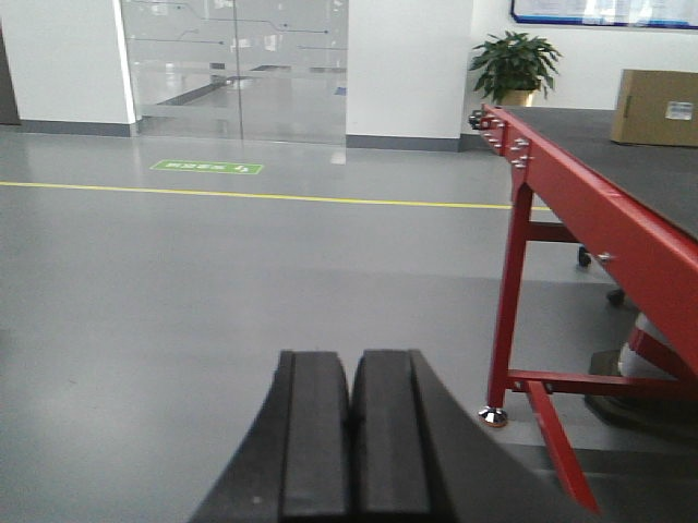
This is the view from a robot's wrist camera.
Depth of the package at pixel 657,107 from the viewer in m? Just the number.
1.20
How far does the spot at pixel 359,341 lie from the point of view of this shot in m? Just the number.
1.79
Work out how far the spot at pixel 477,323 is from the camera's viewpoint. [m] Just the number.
1.93
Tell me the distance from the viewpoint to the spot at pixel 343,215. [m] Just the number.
2.93
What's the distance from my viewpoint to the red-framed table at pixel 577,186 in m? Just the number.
0.94
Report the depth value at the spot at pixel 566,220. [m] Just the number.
0.98
